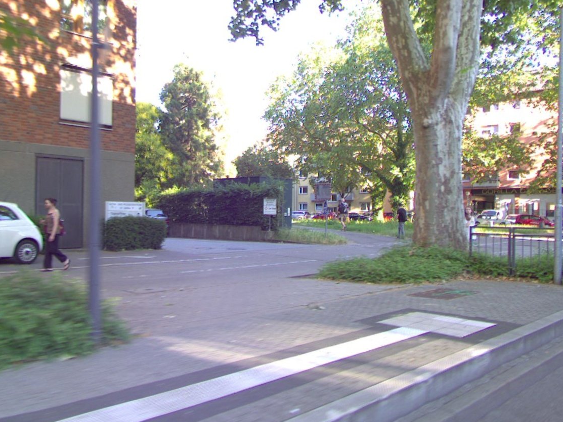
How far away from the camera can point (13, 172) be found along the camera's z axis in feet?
48.0

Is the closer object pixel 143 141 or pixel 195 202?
pixel 195 202

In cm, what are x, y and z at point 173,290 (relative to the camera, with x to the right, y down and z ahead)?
(-185, 132, 845)

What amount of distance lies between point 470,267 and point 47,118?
12911mm

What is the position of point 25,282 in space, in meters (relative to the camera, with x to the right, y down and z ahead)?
(-2.60, 0.71, 4.77)

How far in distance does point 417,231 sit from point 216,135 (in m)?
37.5

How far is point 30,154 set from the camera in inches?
592

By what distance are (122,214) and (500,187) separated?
61.4m

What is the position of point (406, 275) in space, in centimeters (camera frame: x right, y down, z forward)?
(215, 108, 924)

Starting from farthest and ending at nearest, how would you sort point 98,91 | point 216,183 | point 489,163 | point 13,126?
1. point 489,163
2. point 216,183
3. point 13,126
4. point 98,91

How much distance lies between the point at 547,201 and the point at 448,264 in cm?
6247

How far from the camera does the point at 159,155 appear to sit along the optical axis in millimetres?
41549

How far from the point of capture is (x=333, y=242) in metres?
21.7

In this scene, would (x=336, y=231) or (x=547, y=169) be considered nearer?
(x=336, y=231)

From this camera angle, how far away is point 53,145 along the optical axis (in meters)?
15.7

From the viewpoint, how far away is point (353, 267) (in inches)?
394

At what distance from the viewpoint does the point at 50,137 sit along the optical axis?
1552 cm

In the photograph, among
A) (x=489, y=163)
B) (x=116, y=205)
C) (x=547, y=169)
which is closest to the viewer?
(x=116, y=205)

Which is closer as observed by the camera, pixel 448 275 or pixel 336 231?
pixel 448 275

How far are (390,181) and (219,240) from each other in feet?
110

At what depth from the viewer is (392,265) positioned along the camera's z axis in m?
9.62

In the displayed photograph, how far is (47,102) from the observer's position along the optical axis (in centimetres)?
1547

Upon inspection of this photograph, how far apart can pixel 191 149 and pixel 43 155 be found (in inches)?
1223
